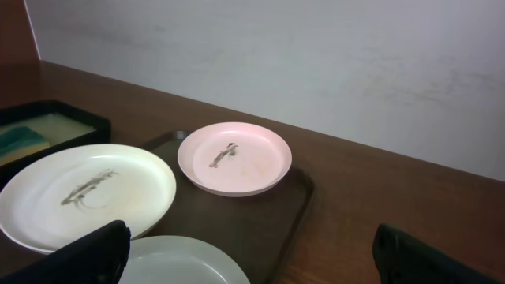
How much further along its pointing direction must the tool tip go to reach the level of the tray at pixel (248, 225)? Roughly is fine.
0.19 meters
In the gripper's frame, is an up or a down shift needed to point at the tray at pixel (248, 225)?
down
